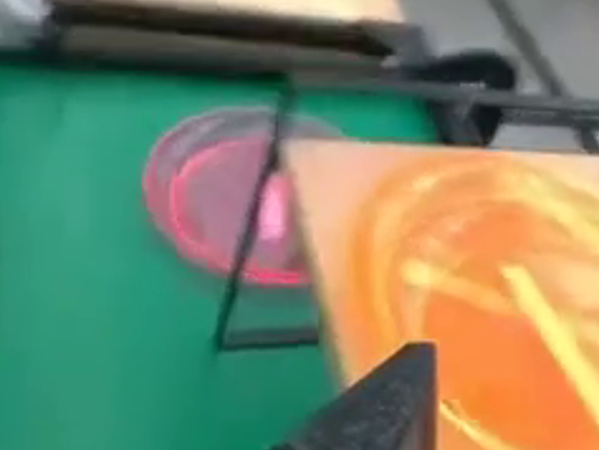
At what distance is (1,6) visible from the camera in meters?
0.570

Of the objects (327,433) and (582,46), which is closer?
(327,433)

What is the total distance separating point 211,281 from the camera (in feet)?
1.568

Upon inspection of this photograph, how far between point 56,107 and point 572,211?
0.344 metres

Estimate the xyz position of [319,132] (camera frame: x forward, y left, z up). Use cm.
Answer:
(59.3, -1.7, 6.6)

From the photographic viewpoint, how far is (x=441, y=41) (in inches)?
90.40

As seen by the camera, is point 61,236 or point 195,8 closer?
point 61,236

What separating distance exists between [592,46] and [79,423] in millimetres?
2444

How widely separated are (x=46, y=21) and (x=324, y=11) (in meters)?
0.220

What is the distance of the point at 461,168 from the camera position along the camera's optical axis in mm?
336

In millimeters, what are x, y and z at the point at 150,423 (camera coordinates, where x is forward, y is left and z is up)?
(410, 68, -95)

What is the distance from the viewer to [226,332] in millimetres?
455

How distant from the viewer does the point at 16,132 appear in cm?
52.6

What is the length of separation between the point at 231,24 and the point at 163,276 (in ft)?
0.792

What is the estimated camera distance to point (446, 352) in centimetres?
27.7

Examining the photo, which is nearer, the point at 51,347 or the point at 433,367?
the point at 433,367

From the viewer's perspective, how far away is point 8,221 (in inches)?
18.79

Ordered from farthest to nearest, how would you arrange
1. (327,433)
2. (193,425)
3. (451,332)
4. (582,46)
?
1. (582,46)
2. (193,425)
3. (451,332)
4. (327,433)

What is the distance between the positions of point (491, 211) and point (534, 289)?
0.038 metres

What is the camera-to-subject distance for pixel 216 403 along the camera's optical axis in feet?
1.392

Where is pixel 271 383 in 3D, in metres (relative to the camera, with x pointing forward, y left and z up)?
(0.440, 0.012, -0.083)

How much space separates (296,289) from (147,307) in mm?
83

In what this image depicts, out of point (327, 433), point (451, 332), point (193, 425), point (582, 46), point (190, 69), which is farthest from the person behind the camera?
point (582, 46)
